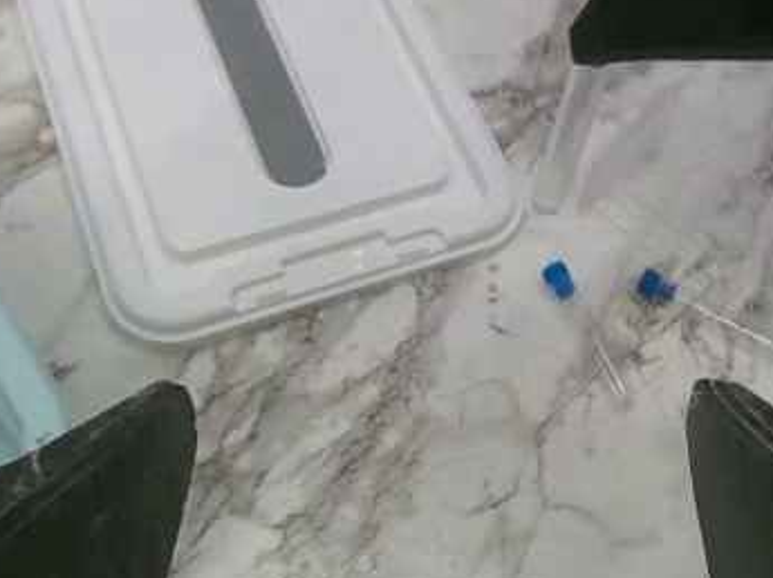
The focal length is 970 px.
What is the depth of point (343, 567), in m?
0.419
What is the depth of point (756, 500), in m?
0.115
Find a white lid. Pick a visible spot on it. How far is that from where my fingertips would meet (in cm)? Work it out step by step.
Where the fingertips would meet: at (445, 403), depth ≈ 14.9 cm
White lid: at (290, 169), depth ≈ 50.0 cm
Ahead = object depth - fingertip depth = 50.0 - 14.9 = 35.1 cm
Right of the fingertips ≈ -9.7 cm
Down from the fingertips ≈ -7.6 cm
Total distance = √(ahead² + right² + down²) = √(35.1² + (-9.7)² + (-7.6)²) = 37.2 cm
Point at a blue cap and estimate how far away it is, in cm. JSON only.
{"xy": [653, 285], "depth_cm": 50.7}
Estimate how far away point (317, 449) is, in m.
0.444
